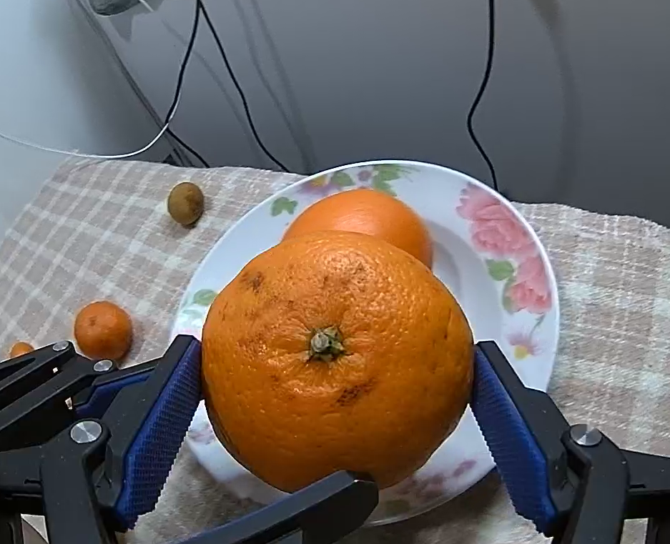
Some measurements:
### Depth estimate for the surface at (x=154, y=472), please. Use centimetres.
7.9

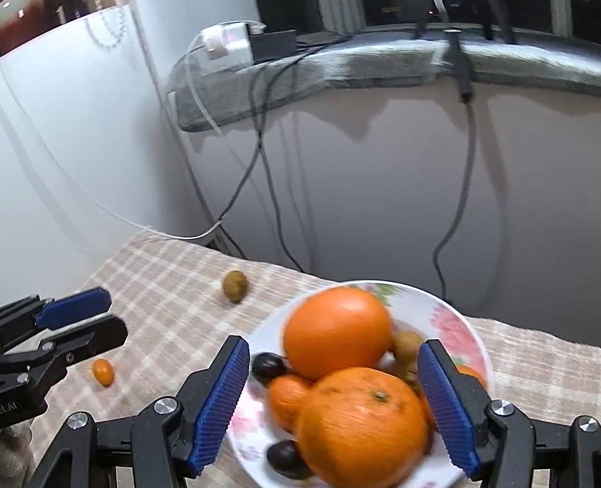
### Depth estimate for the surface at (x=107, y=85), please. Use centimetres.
40.9

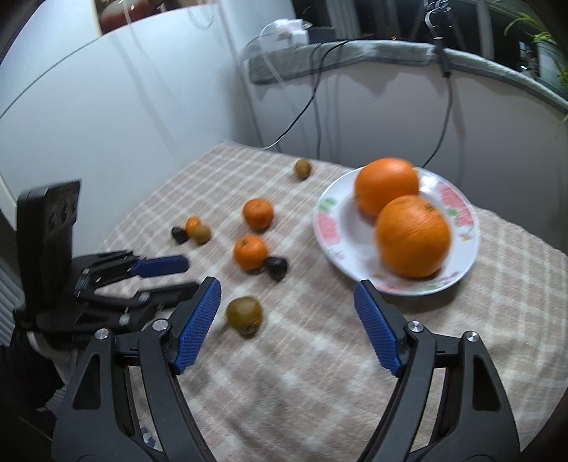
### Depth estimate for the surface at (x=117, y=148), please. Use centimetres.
32.7

